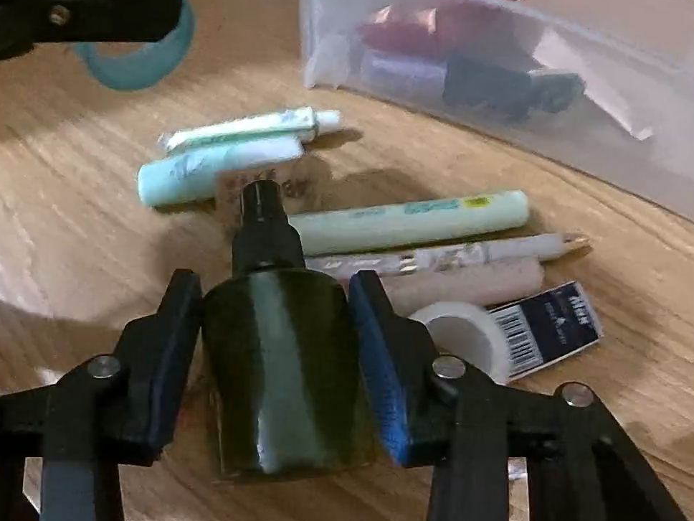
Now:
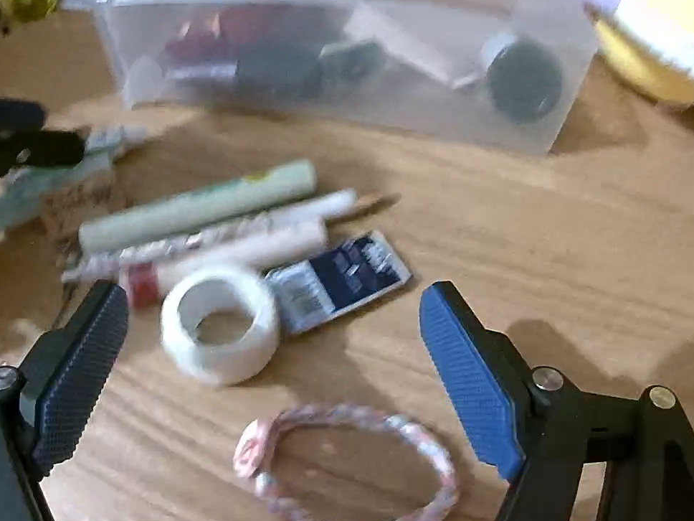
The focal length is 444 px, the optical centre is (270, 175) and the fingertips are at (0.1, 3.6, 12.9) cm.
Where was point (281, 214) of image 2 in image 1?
[496, 247]
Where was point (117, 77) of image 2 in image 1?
[305, 50]
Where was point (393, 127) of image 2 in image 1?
[579, 168]
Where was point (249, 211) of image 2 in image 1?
[464, 237]
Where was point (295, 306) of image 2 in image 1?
[510, 352]
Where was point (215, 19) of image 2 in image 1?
[431, 13]
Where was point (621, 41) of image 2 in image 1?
out of view
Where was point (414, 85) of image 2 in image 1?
[598, 127]
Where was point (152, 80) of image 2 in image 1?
[338, 61]
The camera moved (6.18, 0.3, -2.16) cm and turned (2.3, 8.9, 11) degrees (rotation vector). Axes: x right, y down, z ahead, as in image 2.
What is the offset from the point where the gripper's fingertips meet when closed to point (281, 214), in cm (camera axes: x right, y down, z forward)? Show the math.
In image 1: (496, 247)
Lens distortion: too large to triangulate
Depth by eye ~ 18.3 cm
Right of the camera = (x - centre x) * depth / focal length = (281 - 270) * 18.3 / 444 = 0.5 cm
Down from the camera = (y - centre y) * depth / focal length = (214 - 175) * 18.3 / 444 = 1.6 cm
Offset = (right, down, depth) - fingertips = (0.5, 1.6, 18.3) - (0.1, 3.6, 12.9) = (0.4, -2.0, 5.4) cm
If I closed now, would that point be between the fingertips? no
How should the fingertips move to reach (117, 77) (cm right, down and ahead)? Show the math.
In image 1: (305, 50)
Lens distortion: too large to triangulate
Depth by eye ~ 24.6 cm
Right of the camera ~ -9.0 cm
Down from the camera ~ -5.8 cm
Offset = (right, down, depth) - fingertips = (-9.0, -5.8, 24.6) - (0.1, 3.6, 12.9) = (-9.1, -9.4, 11.7) cm
If I closed now, would that point be between the fingertips? no
